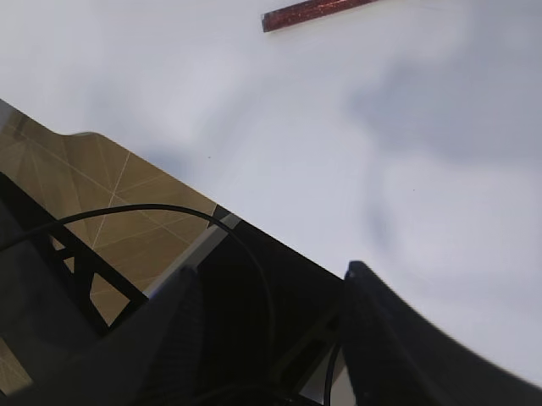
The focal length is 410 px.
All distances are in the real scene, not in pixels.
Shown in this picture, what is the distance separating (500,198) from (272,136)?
0.18 meters

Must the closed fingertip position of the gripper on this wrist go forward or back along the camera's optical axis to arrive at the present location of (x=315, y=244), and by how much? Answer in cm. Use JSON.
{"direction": "forward", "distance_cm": 22.0}

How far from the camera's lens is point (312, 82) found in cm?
33.5

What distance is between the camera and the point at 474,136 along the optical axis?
0.29 metres

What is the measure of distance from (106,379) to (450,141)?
287mm

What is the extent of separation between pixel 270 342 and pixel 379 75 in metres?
0.31

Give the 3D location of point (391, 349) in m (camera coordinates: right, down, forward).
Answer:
(0.022, 0.030, 0.077)

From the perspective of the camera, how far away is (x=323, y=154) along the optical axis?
0.34 meters

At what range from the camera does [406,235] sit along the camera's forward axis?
12.38 inches

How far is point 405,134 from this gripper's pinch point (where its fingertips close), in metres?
0.22

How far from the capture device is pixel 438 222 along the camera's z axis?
306 mm

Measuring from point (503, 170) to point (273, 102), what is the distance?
18.0cm

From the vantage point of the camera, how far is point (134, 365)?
2.78 inches

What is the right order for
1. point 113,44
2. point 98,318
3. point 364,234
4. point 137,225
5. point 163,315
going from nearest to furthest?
point 163,315, point 364,234, point 113,44, point 98,318, point 137,225

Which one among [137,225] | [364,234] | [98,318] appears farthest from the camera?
[137,225]

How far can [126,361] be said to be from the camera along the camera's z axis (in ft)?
0.23

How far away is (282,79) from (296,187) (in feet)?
0.30

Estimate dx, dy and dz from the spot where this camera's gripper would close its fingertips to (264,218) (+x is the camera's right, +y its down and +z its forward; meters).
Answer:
(-0.005, 0.001, 0.236)

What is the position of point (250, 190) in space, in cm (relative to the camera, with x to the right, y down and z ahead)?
(-1.9, 0.3, 36.0)

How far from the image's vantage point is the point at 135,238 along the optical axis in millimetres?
1305

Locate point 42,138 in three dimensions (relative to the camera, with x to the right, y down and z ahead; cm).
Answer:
(-79.1, -17.0, 144.5)

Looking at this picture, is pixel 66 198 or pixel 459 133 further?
pixel 66 198

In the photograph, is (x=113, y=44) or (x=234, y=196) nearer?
(x=234, y=196)

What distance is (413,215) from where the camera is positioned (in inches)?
12.27

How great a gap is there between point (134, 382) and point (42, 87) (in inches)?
18.18

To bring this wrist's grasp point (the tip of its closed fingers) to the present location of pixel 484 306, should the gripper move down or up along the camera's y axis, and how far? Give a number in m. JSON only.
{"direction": "down", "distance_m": 0.059}

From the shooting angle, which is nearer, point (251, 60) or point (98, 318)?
point (251, 60)
